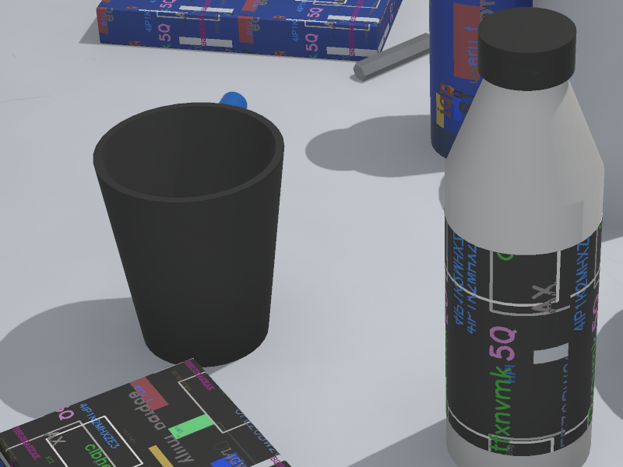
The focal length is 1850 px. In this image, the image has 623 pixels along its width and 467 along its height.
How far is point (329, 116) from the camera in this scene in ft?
2.792

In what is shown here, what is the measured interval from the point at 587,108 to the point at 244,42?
22.1cm

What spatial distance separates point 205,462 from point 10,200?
232 mm

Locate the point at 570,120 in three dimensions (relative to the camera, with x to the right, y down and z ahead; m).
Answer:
(0.080, -0.035, 0.571)

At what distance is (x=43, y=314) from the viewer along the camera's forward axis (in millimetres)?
733

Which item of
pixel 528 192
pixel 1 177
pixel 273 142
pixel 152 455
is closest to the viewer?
pixel 528 192

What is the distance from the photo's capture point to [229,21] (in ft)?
2.941

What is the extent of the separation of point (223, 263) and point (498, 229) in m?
0.128

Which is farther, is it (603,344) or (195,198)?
(603,344)

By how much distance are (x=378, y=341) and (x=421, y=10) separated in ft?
0.903

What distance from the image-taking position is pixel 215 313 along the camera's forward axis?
68.2 centimetres

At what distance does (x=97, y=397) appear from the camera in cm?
64.4

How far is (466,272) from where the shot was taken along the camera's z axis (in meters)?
0.595

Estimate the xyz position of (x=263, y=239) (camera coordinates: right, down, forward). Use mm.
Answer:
(-17, 2, 676)

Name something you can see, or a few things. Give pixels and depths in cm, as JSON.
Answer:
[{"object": "cup", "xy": [198, 240], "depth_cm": 65.8}, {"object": "bottle", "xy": [522, 253], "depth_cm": 58.0}]

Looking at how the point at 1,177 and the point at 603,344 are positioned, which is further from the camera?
the point at 1,177

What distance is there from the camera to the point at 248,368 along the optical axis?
698mm

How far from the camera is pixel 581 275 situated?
23.34 inches
